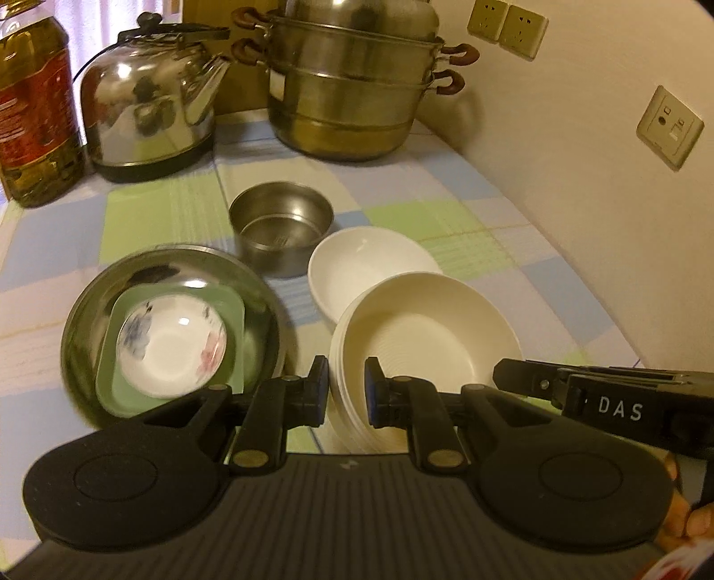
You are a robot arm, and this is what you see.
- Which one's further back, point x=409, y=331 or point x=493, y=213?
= point x=493, y=213
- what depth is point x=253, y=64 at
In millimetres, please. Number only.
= 429
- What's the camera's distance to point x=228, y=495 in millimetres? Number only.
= 47
